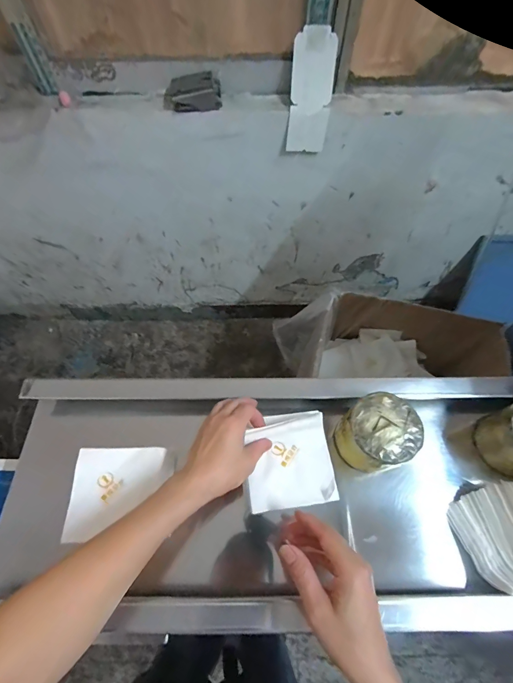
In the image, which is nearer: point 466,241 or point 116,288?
point 466,241

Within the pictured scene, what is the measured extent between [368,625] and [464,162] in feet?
3.677

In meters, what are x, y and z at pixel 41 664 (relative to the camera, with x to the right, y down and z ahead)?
(-0.173, 0.260, 0.265)

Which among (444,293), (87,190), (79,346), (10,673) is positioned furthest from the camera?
(79,346)

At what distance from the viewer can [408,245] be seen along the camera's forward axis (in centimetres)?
125.5

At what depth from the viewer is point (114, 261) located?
4.337 ft

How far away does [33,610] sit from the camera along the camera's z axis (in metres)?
0.275

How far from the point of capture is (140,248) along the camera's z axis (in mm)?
1257

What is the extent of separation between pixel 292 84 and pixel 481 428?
2.901 feet

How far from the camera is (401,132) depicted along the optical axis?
0.861 m

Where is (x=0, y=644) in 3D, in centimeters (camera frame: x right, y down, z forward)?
(-20.0, 23.7, 25.7)

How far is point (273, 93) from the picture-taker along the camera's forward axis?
0.877 meters

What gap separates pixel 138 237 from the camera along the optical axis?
3.975ft

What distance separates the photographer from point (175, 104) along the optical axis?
837mm

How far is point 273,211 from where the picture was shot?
1133 millimetres

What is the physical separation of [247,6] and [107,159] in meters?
0.857

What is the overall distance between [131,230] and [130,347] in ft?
2.092

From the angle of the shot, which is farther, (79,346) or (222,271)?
(79,346)

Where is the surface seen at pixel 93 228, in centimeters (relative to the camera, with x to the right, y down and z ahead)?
(-58.5, -40.6, 118.0)

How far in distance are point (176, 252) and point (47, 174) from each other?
0.461 meters

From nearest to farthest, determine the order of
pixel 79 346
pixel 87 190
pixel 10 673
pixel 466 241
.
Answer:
1. pixel 10 673
2. pixel 87 190
3. pixel 466 241
4. pixel 79 346

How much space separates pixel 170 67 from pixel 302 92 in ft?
1.119

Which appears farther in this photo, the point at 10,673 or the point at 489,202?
the point at 489,202
